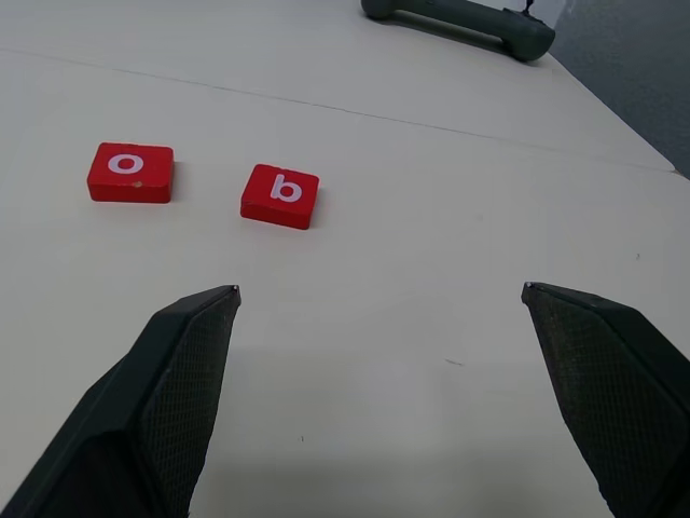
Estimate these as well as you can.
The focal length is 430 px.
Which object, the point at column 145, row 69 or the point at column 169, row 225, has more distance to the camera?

point at column 145, row 69

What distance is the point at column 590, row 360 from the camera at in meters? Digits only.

0.077

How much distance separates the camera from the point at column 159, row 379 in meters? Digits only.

0.062

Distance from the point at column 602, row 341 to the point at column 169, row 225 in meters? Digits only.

0.163

